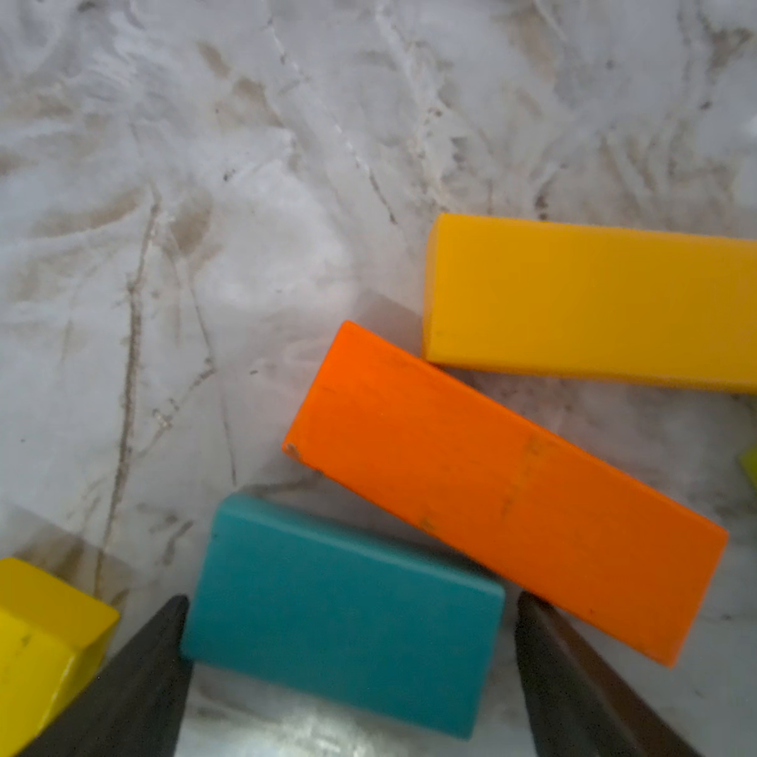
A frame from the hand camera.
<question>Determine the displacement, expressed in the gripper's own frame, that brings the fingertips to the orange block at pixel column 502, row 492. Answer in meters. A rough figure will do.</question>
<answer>right: 0.03 meters, up: 0.03 meters, forward: 0.01 meters</answer>
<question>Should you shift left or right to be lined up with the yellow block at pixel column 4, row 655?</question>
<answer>left</answer>
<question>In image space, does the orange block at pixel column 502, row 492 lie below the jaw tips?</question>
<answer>no</answer>
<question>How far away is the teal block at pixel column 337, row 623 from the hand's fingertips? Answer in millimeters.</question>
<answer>roughly 14 millimeters</answer>
